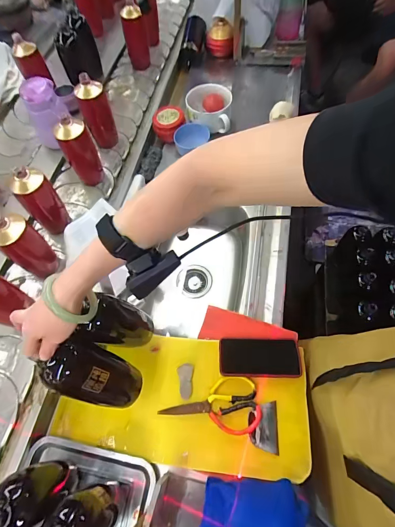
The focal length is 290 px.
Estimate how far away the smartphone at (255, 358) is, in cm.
61.6
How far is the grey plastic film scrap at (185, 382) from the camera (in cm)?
61.1
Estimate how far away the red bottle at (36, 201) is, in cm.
70.9
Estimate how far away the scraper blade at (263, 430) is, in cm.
56.7
